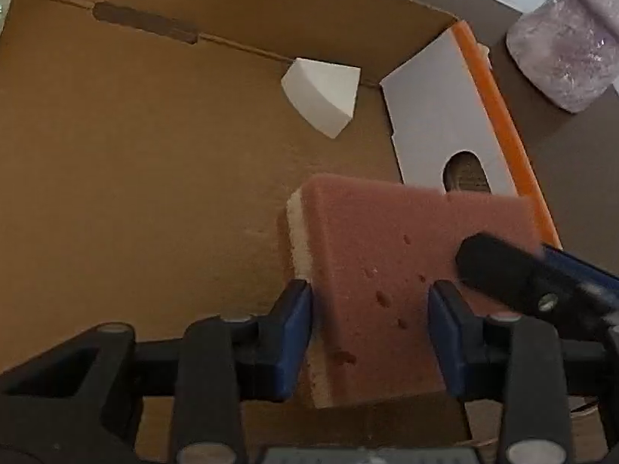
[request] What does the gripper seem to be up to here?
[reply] It seems to be picking up or putting down a reddish, sponge-like block.
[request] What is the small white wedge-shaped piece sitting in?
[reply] An open cardboard box
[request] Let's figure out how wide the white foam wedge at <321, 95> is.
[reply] Somewhere near 1.5 in.
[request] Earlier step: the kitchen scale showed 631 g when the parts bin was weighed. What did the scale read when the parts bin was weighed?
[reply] The scale read 631 g.
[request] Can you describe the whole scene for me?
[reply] A dark gripper with some blue on it reaches into an open brown cardboard box, with its fingers around a reddish, sponge-like block that has a pale layer along one side. A small white wedge-shaped piece lies near the far corner of the box. One side wall of the box is white with an orange edge and an oval hole, and something pinkish and shiny sits outside it.
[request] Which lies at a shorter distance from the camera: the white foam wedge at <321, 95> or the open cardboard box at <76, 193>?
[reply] Should be the open cardboard box.
